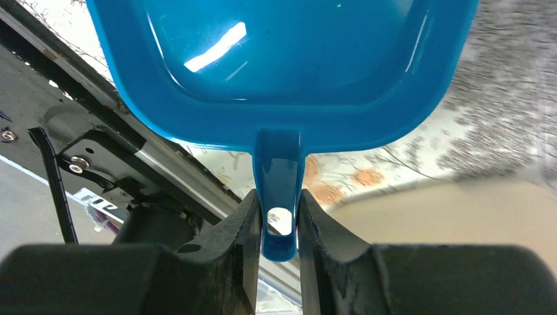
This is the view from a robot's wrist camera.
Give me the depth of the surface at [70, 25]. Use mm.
152 mm

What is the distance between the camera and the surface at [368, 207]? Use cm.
22.8 cm

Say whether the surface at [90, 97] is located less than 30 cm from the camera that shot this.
yes

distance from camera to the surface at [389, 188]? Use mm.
220 mm

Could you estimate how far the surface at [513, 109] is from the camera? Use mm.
158 mm

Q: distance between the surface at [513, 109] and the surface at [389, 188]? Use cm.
9.3 cm

